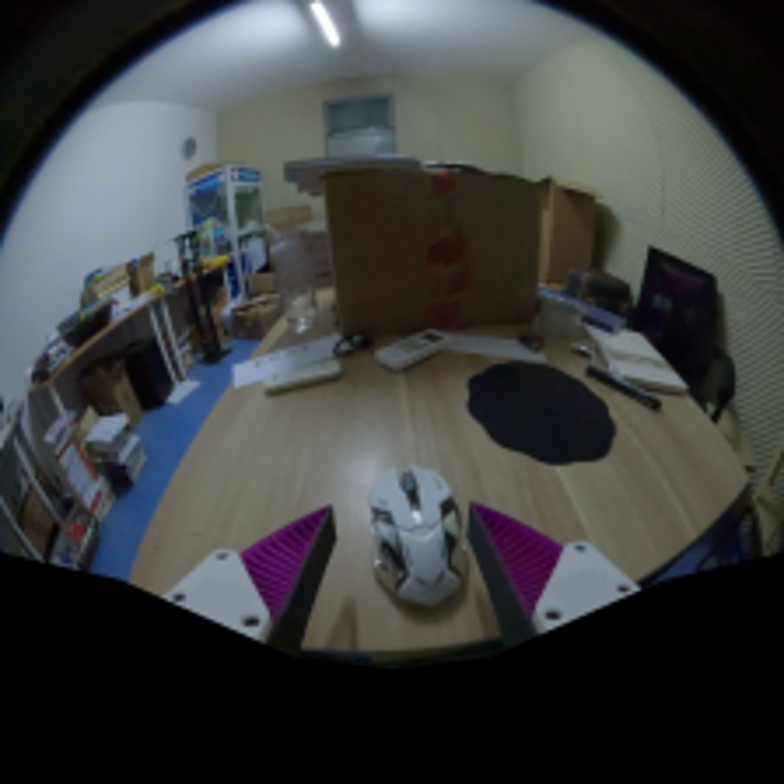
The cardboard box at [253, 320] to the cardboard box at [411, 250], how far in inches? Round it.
93 inches.
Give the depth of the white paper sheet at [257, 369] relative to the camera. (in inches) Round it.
20 inches.
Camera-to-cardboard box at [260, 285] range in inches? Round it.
112 inches.
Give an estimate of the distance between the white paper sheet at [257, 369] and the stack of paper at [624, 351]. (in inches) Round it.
27 inches.
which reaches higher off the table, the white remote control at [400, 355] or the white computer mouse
The white computer mouse.
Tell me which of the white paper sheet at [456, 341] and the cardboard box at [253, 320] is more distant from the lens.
The cardboard box.
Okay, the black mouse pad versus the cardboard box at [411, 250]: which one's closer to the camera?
The black mouse pad.
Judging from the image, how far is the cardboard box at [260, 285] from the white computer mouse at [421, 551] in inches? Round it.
127 inches.
